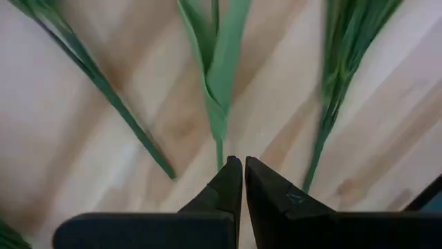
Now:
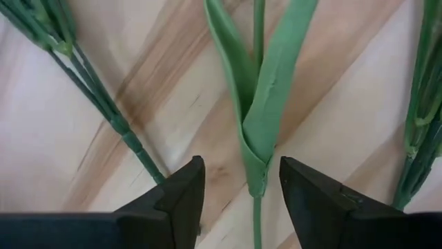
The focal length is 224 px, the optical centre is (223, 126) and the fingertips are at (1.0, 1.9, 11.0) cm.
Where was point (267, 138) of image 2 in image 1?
[224, 90]
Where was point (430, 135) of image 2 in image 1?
[337, 87]
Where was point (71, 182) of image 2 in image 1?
[56, 141]
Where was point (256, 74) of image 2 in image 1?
[214, 40]
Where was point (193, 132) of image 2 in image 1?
[165, 92]
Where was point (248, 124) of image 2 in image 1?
[210, 79]
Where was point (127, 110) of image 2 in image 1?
[109, 74]
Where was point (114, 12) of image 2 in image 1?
out of view
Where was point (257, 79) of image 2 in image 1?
[215, 44]
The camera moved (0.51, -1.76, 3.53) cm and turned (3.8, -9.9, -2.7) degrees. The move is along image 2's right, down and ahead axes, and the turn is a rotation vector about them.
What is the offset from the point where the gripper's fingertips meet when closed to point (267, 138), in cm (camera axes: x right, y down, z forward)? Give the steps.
In image 1: (224, 90)
Lens distortion: small
Corrected for the turn = (224, 90) rotated by (-3.8, 9.9, 2.7) degrees = (264, 106)
Shift in y = 106 − 138 = -32 px
Pixels from centre = 106 − 126 = -20 px
Depth = (focal length × move down − pixels from centre × move ahead) / shift = (224 × (-1.76) − (-20) × 3.53) / (-32) = (-394.24 − (-70.6)) / (-32) = -323.64 / (-32) = 10.1 cm
Right of the camera = (x − centre x) × depth / focal length = (267 − 223) × 10.1 / 224 = 2.0 cm
Down from the camera = (y − centre y) × depth / focal length = (138 − 126) × 10.1 / 224 = 0.5 cm
From the fingertips = (right, down, depth) − fingertips = (2.0, 0.5, 10.1) − (1.0, 1.9, 11.0) = (1.0, -1.4, -0.9) cm
Between the fingers? maybe
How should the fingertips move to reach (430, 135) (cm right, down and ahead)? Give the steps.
In image 1: (337, 87)
Lens distortion: small
Corrected for the turn = (337, 87) rotated by (-3.8, 9.9, 2.7) degrees = (391, 106)
Shift in x = 391 − 430 = -39 px
Pixels from centre = 391 − 223 = 168 px
Depth = (focal length × move right − pixels from centre × move ahead) / shift = (224 × 0.51 − 168 × 3.53) / (-39) = (114.24 − 593.04) / (-39) = -478.8 / (-39) = 12.3 cm
Right of the camera = (x − centre x) × depth / focal length = (430 − 223) × 12.3 / 224 = 11.4 cm
Down from the camera = (y − centre y) × depth / focal length = (135 − 126) × 12.3 / 224 = 0.5 cm
From the fingertips = (right, down, depth) − fingertips = (11.4, 0.5, 12.3) − (1.0, 1.9, 11.0) = (10.4, -1.4, 1.3) cm
Between the fingers? no
